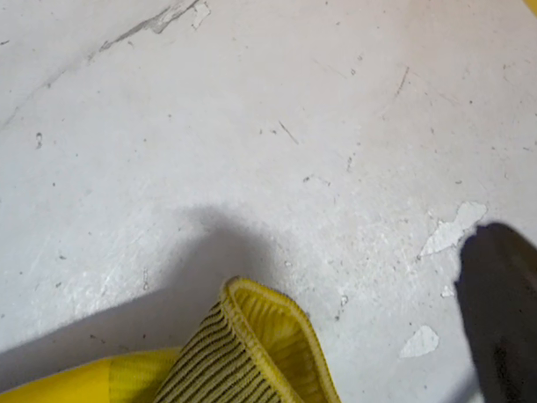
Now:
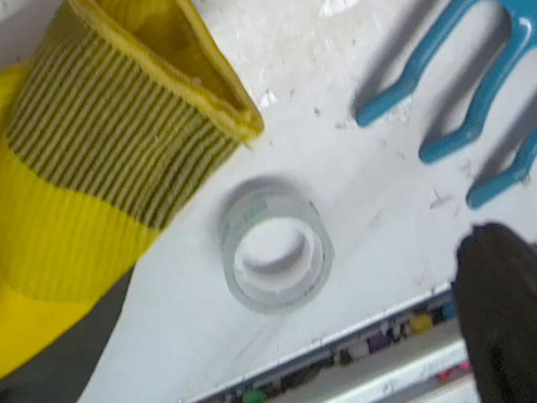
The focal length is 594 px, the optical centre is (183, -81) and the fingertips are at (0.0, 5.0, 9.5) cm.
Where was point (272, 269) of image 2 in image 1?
out of view
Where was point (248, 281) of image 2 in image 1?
out of view
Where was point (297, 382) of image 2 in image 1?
out of view
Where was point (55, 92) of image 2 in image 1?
[200, 399]
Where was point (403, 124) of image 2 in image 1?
out of view
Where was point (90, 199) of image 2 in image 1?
out of view
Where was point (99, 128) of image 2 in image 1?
out of view
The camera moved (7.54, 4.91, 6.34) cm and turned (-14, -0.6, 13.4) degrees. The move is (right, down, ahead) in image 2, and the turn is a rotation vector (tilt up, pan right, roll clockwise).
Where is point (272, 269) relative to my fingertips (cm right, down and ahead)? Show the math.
Match in image 1: out of view, so can't triangulate
Estimated depth ≈ 23.5 cm
Right of the camera ≈ 3.5 cm
Down from the camera ≈ 13.0 cm
Offset = (right, down, depth) - fingertips = (3.5, 13.0, 23.5) - (0.0, 5.0, 9.5) = (3.5, 8.0, 14.0) cm
Is that point where the fingertips would close? no
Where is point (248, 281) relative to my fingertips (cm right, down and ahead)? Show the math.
Match in image 1: out of view, so can't triangulate
Estimated depth ≈ 22.7 cm
Right of the camera ≈ 2.5 cm
Down from the camera ≈ 12.9 cm
Offset = (right, down, depth) - fingertips = (2.5, 12.9, 22.7) - (0.0, 5.0, 9.5) = (2.5, 7.9, 13.2) cm
Is that point where the fingertips would close? no
